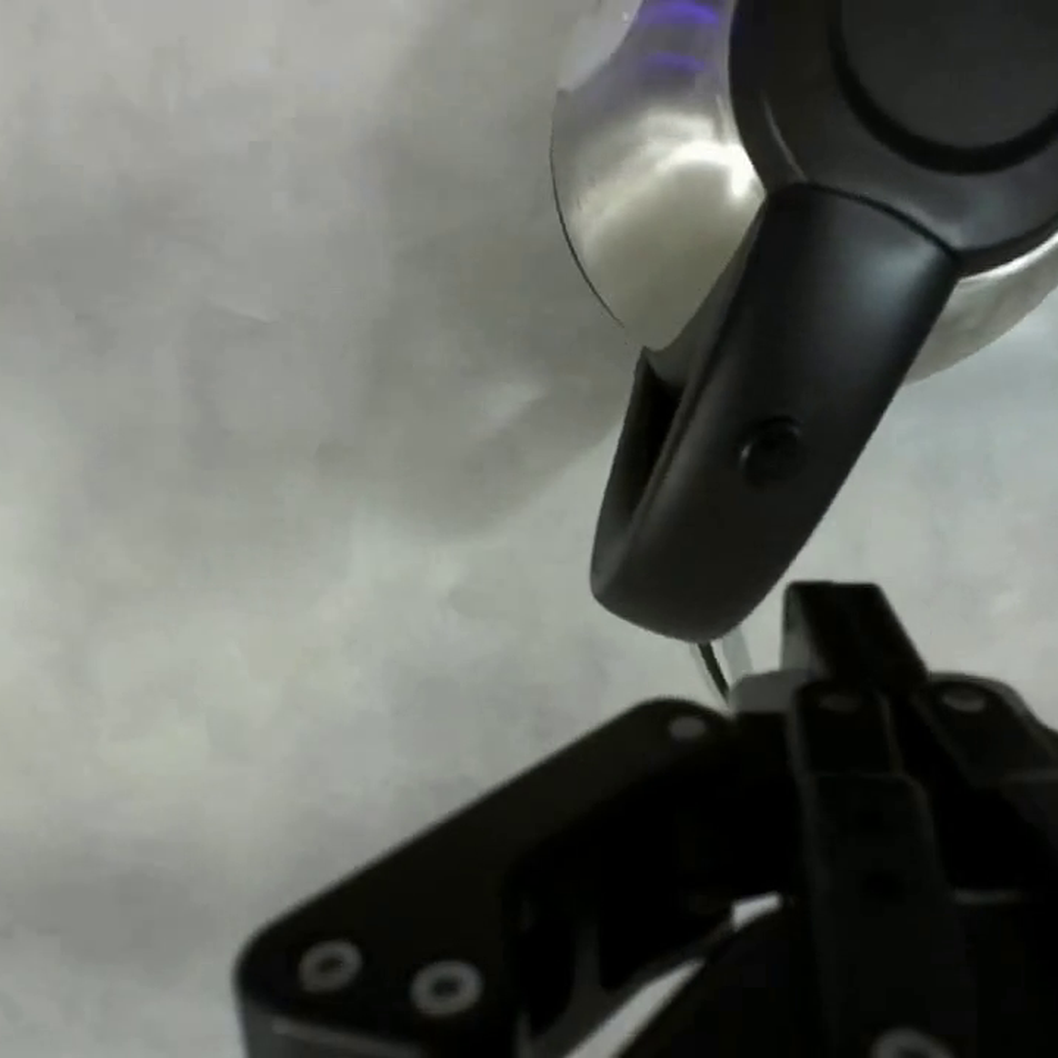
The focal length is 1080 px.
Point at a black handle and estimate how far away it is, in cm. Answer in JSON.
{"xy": [795, 350], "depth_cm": 22.0}
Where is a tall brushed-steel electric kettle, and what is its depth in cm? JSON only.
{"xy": [841, 159], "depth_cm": 21.4}
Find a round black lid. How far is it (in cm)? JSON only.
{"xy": [964, 68], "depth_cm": 21.4}
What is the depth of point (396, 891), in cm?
9.4
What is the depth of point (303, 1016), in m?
0.080
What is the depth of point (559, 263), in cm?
43.0
